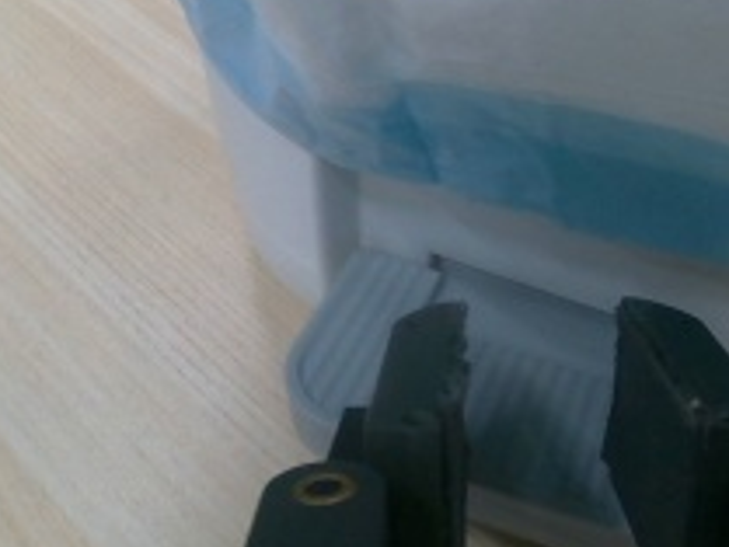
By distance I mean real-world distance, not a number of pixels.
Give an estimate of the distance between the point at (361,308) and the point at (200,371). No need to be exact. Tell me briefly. Somewhere around 6 cm.
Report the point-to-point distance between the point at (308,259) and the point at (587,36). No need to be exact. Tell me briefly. roughly 8 cm
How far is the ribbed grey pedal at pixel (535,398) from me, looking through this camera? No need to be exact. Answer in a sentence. That's 10 cm.
